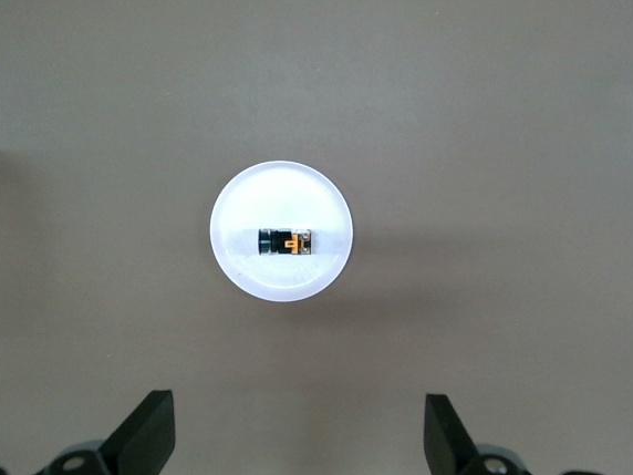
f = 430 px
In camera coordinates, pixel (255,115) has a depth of 56 centimetres.
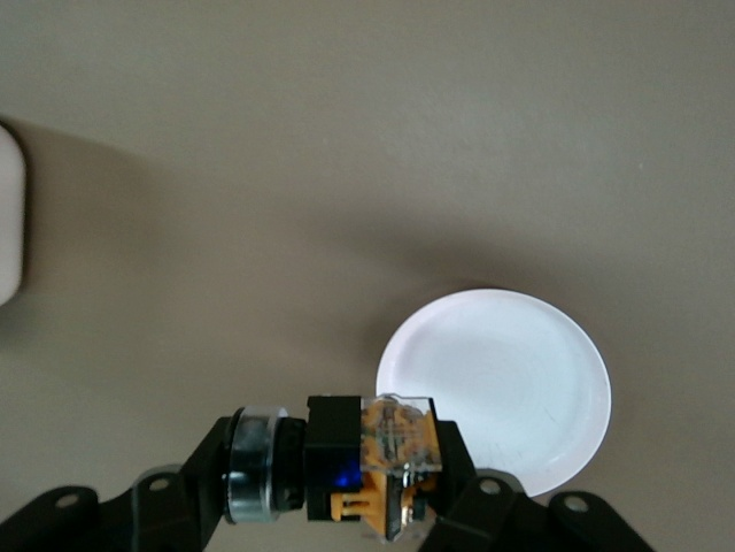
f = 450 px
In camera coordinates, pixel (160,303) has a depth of 44 centimetres.
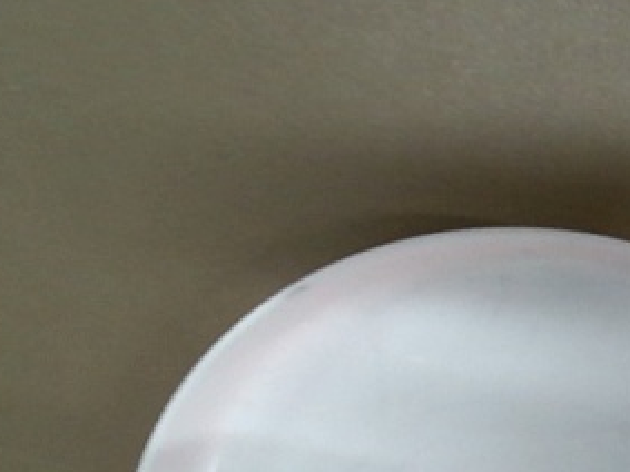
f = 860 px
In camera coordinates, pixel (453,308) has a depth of 19 centimetres.
